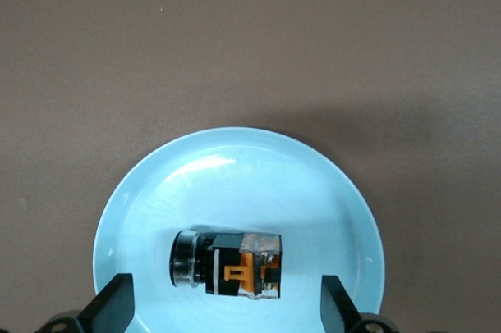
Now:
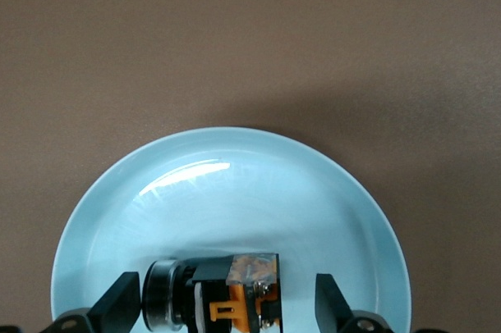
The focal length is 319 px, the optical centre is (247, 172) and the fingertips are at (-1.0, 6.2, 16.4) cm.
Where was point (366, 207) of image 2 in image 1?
[357, 204]
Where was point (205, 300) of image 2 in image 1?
[221, 263]
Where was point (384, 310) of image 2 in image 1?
[362, 289]
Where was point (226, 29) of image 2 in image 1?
[255, 46]
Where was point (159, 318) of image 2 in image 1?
[183, 276]
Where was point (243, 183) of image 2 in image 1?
[258, 174]
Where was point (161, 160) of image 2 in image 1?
[191, 150]
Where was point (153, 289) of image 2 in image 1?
[179, 252]
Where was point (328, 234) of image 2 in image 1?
[323, 222]
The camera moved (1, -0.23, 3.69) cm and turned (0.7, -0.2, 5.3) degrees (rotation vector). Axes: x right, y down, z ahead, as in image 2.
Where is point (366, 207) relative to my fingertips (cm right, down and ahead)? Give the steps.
In image 1: (357, 204)
Lens distortion: small
Corrected for the turn = (357, 204) rotated by (-0.7, 0.2, -5.3) degrees = (361, 198)
Disparity in y = 198 - 207 = -9 px, too small to triangulate
Estimated depth: about 15.5 cm
Right of the camera = (x - centre x) * depth / focal length = (366 - 247) * 15.5 / 319 = 5.8 cm
Down from the camera = (y - centre y) * depth / focal length = (207 - 172) * 15.5 / 319 = 1.7 cm
Offset = (right, down, depth) - fingertips = (5.8, 1.7, 15.5) - (-1.0, 6.2, 16.4) = (6.8, -4.5, -0.9) cm
Between the fingers? no
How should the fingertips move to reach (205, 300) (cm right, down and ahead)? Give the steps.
In image 1: (221, 263)
Lens distortion: small
Corrected for the turn = (221, 263) rotated by (-0.7, 0.2, -5.3) degrees = (231, 269)
Disparity in y = 269 - 300 = -31 px
Pixels from centre = 269 - 172 = 97 px
Depth = (focal length * move down - pixels from centre * move ahead) / disparity = (319 * (-0.23) - 97 * 3.69) / (-31) = (-73.37 - 357.93) / (-31) = -431.3 / (-31) = 13.9 cm
Right of the camera = (x - centre x) * depth / focal length = (205 - 247) * 13.9 / 319 = -1.8 cm
Down from the camera = (y - centre y) * depth / focal length = (300 - 172) * 13.9 / 319 = 5.6 cm
Offset = (right, down, depth) - fingertips = (-1.8, 5.6, 13.9) - (-1.0, 6.2, 16.4) = (-0.8, -0.6, -2.5) cm
Between the fingers? yes
